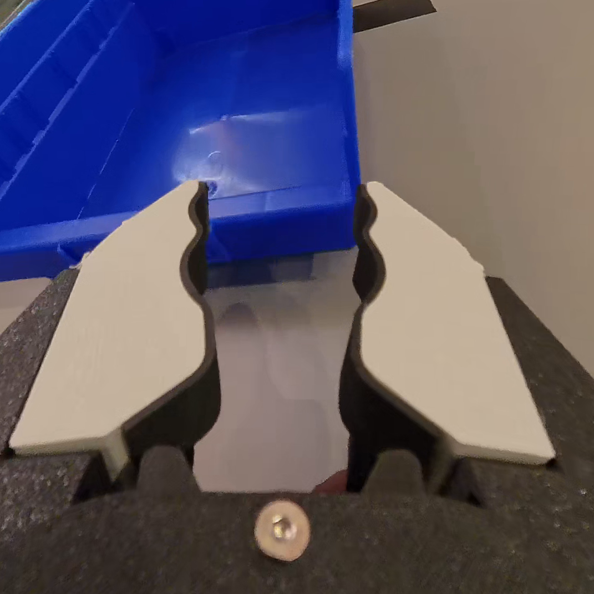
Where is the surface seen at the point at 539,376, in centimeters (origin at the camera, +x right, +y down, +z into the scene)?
(3.8, 1.1, 7.6)

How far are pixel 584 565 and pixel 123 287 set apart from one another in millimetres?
79

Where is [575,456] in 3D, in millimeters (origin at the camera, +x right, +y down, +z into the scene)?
(38, 20, 67)

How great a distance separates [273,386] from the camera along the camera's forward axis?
0.634 feet

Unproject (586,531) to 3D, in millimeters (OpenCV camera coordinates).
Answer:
(34, 27, 60)

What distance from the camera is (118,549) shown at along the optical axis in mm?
52

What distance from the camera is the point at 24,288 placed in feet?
0.875

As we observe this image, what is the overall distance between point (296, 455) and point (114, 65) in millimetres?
315

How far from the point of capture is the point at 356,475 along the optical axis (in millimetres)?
166

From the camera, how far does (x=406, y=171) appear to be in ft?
0.776

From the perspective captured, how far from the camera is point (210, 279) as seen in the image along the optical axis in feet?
0.765

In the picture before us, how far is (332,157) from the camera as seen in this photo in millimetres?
255

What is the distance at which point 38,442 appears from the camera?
6.4cm

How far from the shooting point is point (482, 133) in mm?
236
